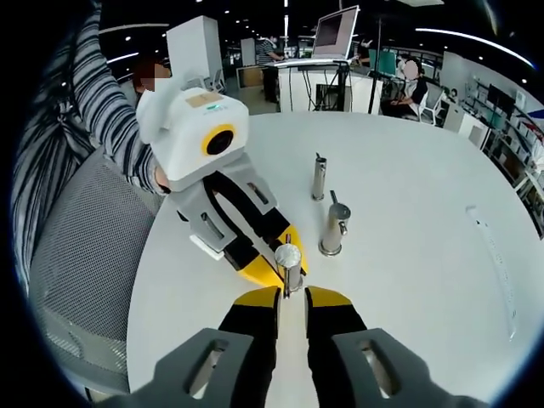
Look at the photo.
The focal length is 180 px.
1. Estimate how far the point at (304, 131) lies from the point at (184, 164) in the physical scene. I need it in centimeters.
35.1 centimeters.
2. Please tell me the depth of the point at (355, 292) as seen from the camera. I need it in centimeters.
15.9 centimeters.
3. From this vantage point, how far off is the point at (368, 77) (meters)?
1.481 meters.
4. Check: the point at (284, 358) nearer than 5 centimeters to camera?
No.
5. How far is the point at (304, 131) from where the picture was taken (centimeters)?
39.9 centimeters.
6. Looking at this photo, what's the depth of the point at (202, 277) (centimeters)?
17.8 centimeters.
